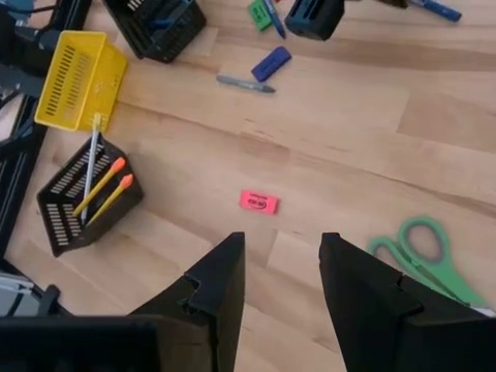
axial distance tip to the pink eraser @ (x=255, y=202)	11 inches
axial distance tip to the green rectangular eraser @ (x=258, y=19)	15 inches
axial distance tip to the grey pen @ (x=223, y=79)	15 inches
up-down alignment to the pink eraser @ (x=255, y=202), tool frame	down by 4 inches
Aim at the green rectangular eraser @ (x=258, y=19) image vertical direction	up
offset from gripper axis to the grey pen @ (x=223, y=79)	left by 2 inches, then up by 1 inch
